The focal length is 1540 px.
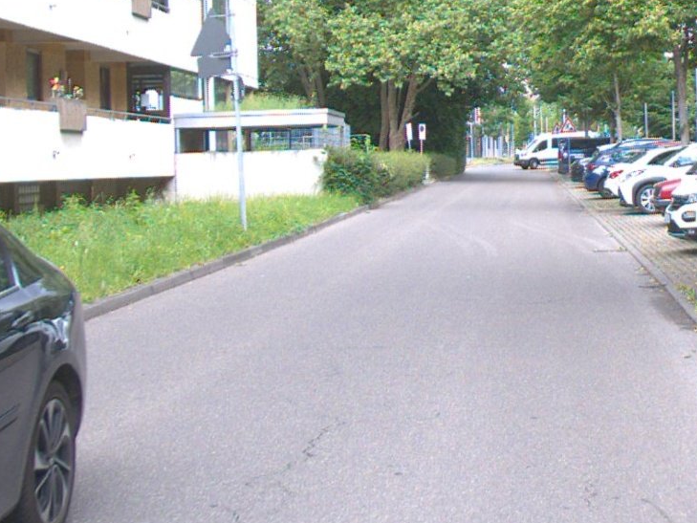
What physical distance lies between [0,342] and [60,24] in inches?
1037

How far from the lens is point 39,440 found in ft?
19.7

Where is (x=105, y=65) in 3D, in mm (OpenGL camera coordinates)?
(-5922, 4612, -38876)

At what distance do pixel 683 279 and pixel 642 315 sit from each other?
324 centimetres

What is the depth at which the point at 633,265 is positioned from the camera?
20.8 m

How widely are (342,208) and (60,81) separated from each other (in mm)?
6966

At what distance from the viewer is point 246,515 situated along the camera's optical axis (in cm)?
685

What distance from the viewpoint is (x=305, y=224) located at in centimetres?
2946

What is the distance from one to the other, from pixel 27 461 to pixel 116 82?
35.7 meters

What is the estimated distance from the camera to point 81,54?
38360mm

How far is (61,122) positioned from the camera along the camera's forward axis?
31.0 m

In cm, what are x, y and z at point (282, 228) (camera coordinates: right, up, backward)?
(-112, 56, -2711)

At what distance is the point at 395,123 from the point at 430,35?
329 inches

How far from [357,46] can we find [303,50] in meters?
2.47

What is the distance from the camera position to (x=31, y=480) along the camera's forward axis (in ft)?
19.3

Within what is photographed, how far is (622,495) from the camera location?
23.3 feet

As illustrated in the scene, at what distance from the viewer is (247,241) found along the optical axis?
23432mm

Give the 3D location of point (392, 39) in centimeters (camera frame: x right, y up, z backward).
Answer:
(198, 965, -7060)
